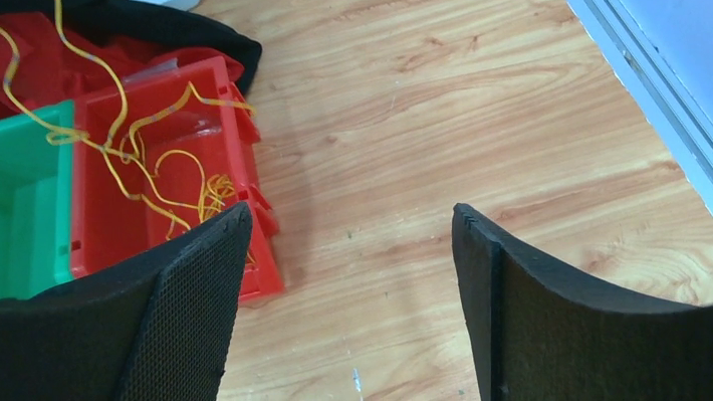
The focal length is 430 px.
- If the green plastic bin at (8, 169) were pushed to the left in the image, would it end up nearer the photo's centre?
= no
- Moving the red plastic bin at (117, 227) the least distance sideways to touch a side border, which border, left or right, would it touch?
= left
